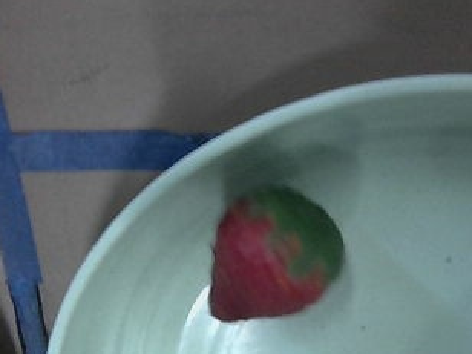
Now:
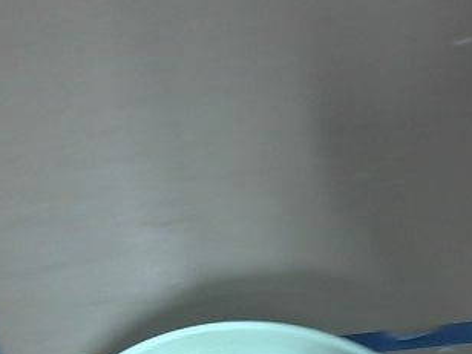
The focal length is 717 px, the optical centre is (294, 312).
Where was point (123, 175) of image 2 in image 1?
out of view
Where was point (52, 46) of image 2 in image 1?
out of view
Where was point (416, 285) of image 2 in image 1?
out of view
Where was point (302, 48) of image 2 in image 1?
out of view
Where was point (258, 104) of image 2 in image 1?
out of view
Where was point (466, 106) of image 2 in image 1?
out of view
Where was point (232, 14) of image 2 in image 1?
out of view
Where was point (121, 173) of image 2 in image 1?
out of view
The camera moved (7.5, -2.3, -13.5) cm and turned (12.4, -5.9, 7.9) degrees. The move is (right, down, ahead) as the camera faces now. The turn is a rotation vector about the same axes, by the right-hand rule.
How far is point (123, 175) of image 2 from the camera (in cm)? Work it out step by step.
Match in image 1: out of view, so can't triangulate
Depth ≈ 28.6 cm
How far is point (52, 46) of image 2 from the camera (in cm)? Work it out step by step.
Match in image 1: out of view, so can't triangulate
Depth ≈ 27.1 cm
